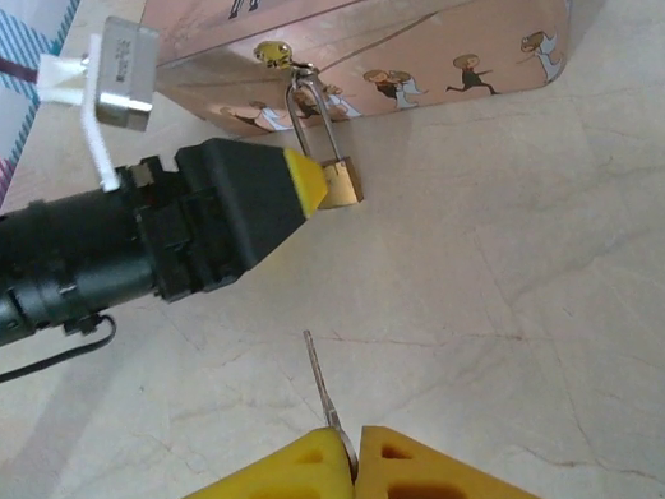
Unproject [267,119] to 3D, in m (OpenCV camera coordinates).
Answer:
(-0.042, -0.085, 0.333)

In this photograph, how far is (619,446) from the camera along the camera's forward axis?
0.185m

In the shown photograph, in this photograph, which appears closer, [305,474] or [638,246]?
[305,474]

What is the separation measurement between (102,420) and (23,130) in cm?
49.0

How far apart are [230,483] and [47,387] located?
442 millimetres

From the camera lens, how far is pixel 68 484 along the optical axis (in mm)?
380

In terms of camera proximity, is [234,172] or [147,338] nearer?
[234,172]

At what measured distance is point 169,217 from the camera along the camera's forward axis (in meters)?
0.212

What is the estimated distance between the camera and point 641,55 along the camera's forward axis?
0.223 m

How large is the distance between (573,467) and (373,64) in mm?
202

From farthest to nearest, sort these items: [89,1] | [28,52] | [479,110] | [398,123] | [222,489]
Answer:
[28,52], [89,1], [398,123], [479,110], [222,489]

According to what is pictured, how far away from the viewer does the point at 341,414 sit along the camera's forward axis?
0.259 meters

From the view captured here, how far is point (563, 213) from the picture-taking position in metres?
0.223

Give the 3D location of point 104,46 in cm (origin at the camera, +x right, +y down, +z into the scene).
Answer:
(-10.3, -9.1, 23.0)

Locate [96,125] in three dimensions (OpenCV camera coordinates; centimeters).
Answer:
(-10.7, -5.6, 23.1)

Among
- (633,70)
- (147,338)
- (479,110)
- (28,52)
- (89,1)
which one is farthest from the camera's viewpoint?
(28,52)

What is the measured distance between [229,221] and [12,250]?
0.088m

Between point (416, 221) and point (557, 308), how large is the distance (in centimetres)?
8.5

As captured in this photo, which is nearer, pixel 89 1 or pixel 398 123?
pixel 398 123

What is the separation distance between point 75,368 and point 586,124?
1.353 ft

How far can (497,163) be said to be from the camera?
0.249 m

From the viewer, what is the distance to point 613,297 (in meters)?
0.201

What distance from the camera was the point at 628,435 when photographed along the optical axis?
184mm
